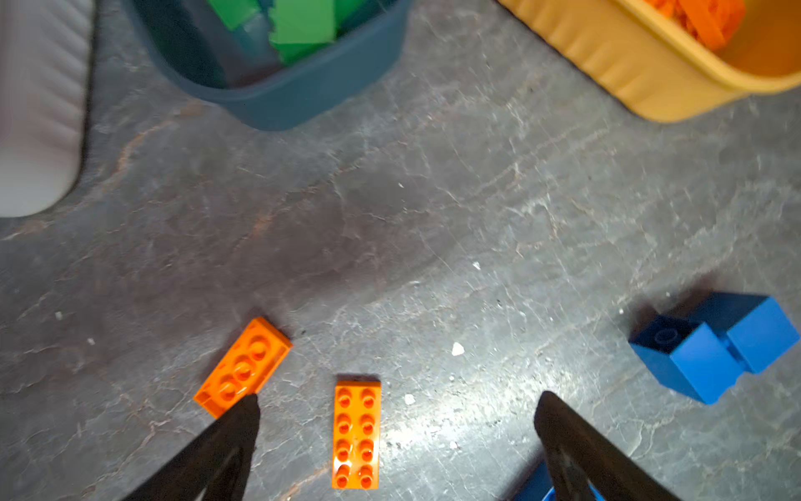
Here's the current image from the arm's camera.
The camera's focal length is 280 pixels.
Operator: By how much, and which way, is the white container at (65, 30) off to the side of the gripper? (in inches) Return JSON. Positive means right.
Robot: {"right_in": -8.7}
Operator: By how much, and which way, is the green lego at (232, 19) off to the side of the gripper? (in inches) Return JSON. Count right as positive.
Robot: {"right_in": -4.6}
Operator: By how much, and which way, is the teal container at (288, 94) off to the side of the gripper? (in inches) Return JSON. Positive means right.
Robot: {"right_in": -2.4}
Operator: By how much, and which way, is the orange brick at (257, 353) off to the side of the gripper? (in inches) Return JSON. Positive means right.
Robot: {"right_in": -3.7}
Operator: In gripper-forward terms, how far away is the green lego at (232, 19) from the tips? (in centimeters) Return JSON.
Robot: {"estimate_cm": 19.4}
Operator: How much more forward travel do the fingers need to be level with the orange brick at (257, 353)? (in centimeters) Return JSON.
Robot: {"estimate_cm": 8.1}
